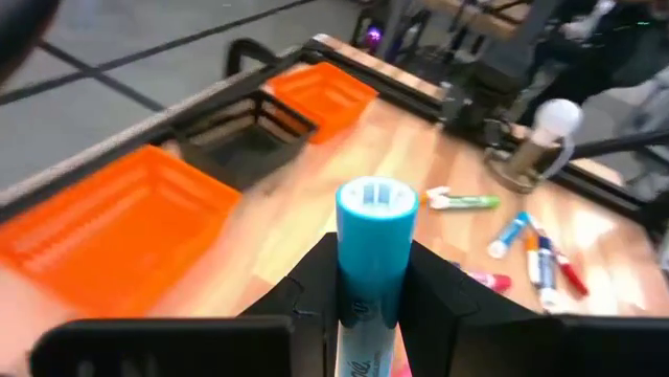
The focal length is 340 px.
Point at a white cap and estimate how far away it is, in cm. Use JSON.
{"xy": [558, 116], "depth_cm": 51.6}
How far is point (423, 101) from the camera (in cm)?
69.7
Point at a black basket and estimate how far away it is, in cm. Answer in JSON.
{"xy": [243, 139], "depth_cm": 47.0}
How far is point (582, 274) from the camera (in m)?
0.472
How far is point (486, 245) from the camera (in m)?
0.459
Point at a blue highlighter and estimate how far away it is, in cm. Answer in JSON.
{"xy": [377, 200], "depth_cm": 7.7}
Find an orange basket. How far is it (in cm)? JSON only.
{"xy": [108, 242], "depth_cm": 30.9}
